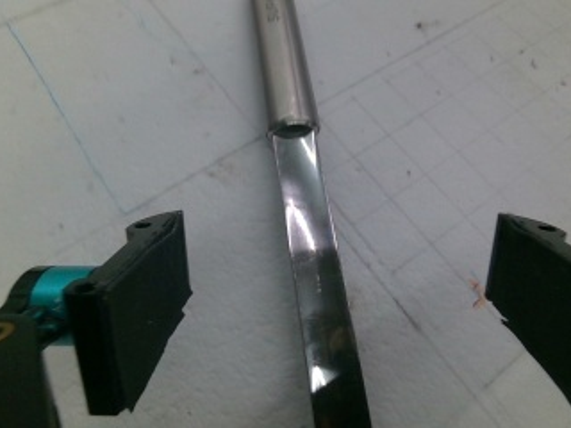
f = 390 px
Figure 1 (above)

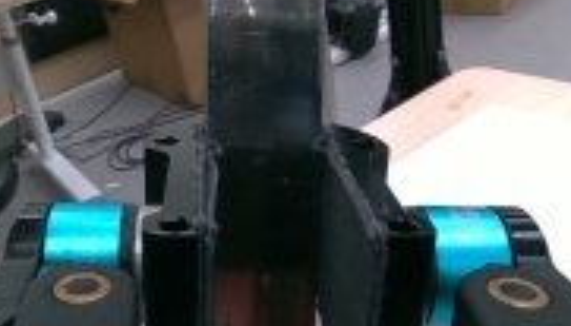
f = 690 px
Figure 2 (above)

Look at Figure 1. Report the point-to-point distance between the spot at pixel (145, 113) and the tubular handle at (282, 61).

64 mm.

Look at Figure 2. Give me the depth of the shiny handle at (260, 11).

93 mm.

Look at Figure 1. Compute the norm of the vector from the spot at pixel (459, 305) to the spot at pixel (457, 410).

35 mm.

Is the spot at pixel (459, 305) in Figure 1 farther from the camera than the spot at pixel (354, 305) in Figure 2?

Yes.

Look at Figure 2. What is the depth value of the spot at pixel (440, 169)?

525 mm.

